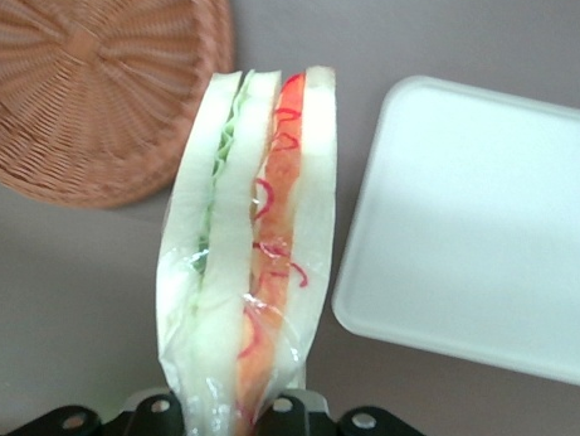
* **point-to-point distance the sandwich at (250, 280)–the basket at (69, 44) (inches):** 16.3
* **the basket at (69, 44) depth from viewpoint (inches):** 17.7
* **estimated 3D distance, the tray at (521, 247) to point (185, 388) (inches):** 17.8
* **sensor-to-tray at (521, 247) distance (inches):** 19.5
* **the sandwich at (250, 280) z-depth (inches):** 5.2
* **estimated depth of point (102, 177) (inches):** 18.3
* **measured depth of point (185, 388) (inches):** 4.7
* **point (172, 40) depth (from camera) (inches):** 17.4
